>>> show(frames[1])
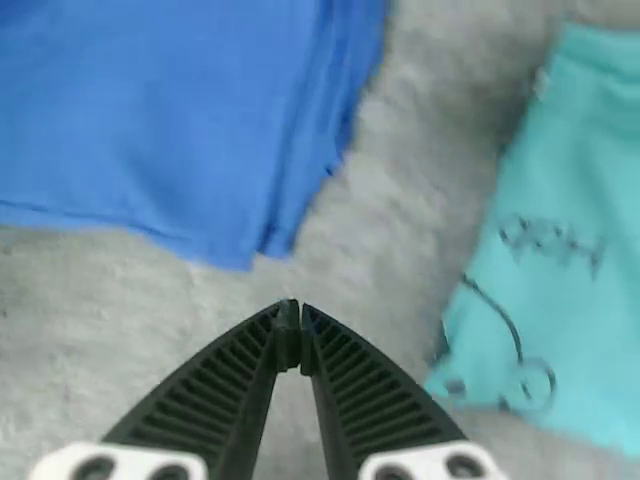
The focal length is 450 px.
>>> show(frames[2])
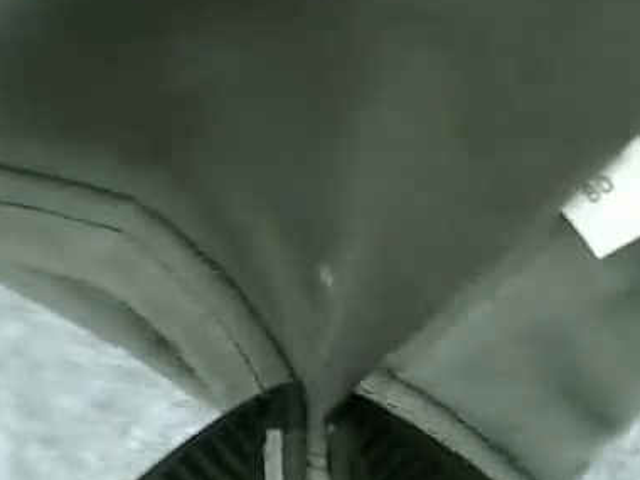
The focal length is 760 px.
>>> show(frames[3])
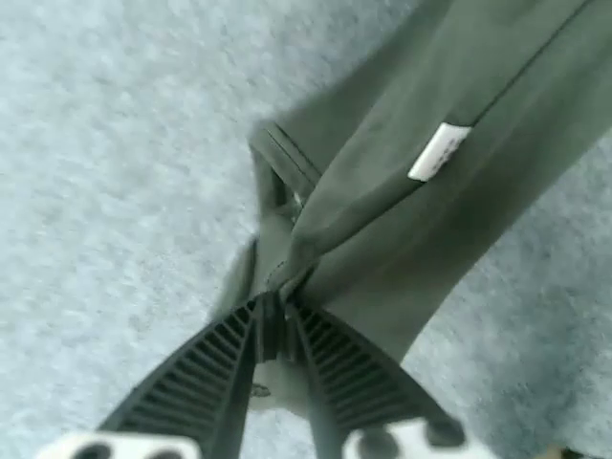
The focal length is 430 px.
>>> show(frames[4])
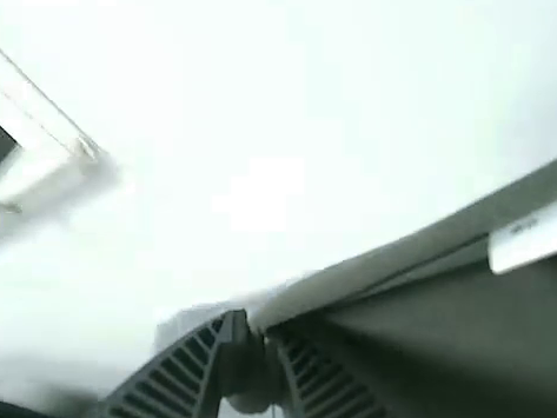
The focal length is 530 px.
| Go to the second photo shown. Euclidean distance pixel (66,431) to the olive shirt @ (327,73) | 100 millimeters |
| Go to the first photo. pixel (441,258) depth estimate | 232 millimeters |
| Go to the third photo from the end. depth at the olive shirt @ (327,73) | 141 millimeters |
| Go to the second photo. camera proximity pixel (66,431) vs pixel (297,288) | pixel (297,288) |
